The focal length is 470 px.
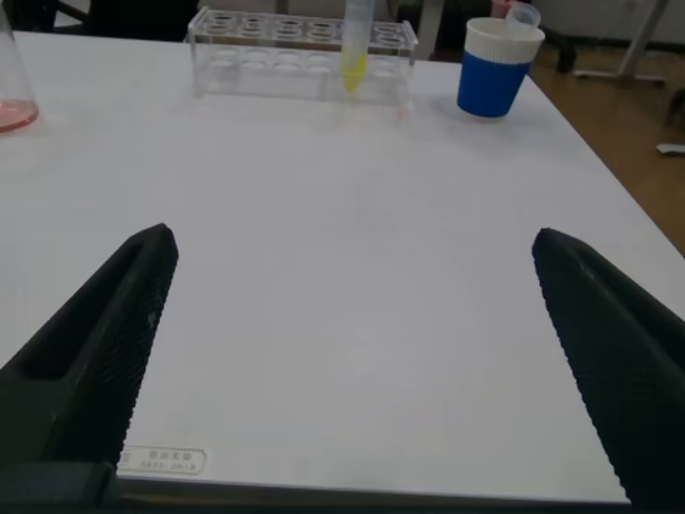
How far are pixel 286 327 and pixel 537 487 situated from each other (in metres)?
0.158

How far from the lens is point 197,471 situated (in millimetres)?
214

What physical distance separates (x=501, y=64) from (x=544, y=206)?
0.168m

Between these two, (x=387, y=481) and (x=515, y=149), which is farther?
(x=515, y=149)

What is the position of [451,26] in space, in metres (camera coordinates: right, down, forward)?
(0.683, -1.447, 2.943)

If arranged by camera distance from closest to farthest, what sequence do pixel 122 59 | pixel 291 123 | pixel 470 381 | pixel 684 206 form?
pixel 470 381 < pixel 291 123 < pixel 122 59 < pixel 684 206

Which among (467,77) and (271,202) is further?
(467,77)

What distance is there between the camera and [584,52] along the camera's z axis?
3169mm

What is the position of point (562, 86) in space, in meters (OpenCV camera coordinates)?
(1.231, -0.954, 2.647)

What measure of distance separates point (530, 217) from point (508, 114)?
197 millimetres

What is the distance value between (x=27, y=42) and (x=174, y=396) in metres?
0.589

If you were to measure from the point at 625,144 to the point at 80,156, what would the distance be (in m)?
2.389

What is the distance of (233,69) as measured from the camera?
0.505 meters

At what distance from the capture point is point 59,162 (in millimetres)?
392

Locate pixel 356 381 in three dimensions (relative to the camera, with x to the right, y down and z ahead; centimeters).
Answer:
(0.7, 7.1, 26.2)

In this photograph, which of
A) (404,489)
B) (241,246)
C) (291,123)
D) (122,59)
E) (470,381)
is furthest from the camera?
(122,59)

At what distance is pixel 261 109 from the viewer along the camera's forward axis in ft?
1.642

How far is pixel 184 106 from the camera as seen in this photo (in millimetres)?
491

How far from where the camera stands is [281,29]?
0.517 metres

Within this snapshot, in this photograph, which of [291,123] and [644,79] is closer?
[291,123]

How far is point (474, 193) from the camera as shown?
418 millimetres

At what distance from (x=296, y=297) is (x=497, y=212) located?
0.199m

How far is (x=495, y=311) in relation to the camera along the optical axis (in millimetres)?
314
